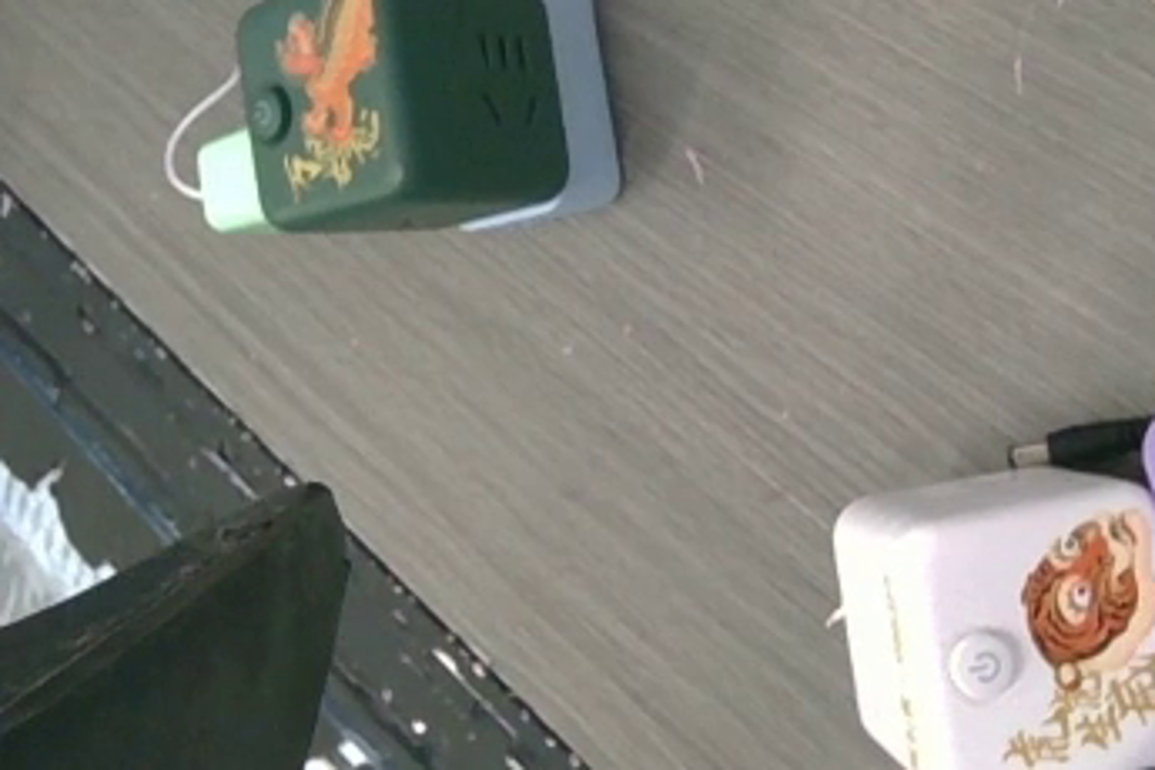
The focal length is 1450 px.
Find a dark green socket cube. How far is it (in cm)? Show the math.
Position in the image: (393, 58)
Edge pixels: (249, 116), (554, 74)
Size in the image = sqrt((554 - 249)^2 + (116 - 74)^2) = 308 px
Real size: about 7.4 cm
Distance from the camera = focal length * real size / size in the image = 1450 * 7.4 / 308 = 34.8 cm
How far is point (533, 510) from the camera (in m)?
0.43
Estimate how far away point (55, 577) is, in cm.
58.5
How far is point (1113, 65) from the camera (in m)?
0.32
